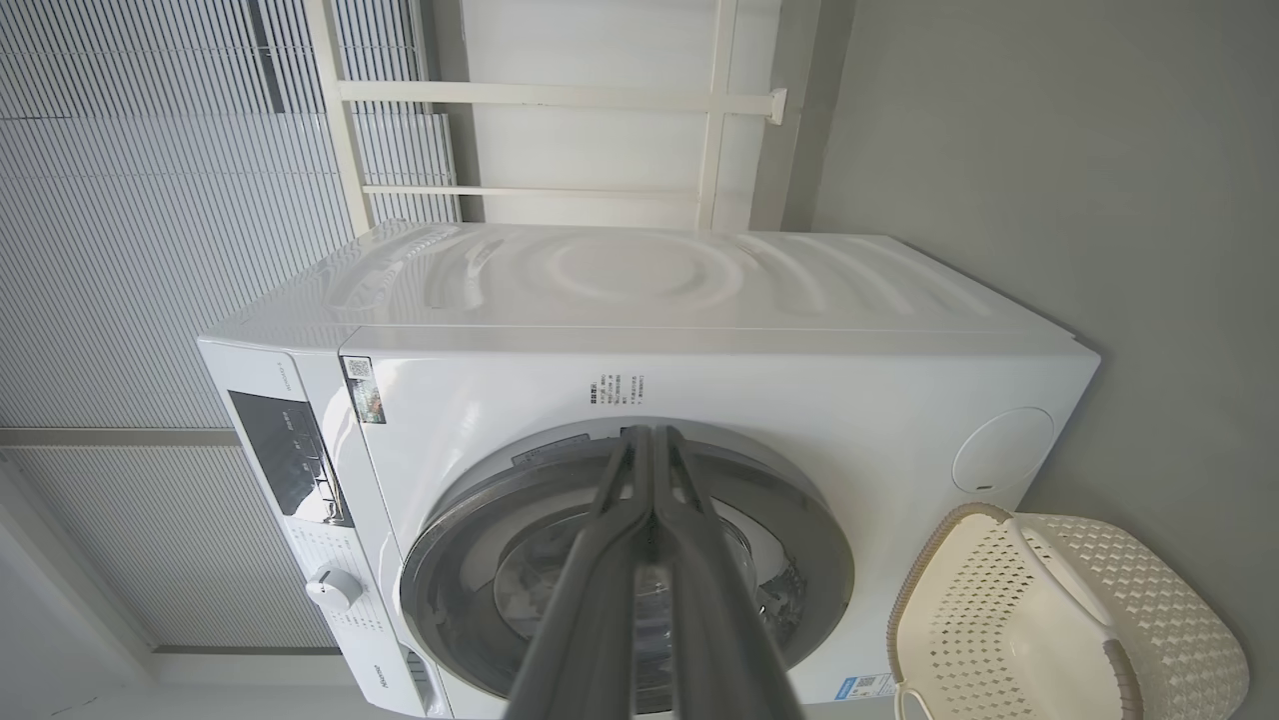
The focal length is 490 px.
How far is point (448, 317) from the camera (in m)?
0.438
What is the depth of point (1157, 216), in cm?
37.8
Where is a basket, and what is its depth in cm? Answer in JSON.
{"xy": [1050, 628], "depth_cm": 49.6}
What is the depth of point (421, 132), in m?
1.009
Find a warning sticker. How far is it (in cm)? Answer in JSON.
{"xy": [357, 366], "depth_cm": 39.2}
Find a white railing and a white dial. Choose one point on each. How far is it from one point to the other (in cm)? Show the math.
White railing: pixel (716, 103), depth ≈ 96.2 cm
White dial: pixel (335, 588), depth ≈ 52.2 cm
Gap in the image plane ≈ 90.5 cm
Depth gap = 96.2 − 52.2 = 44.0 cm
Distance = √(gap in the image plane² + depth gap²) = √(90.5² + 44.0²) = 100.6 cm
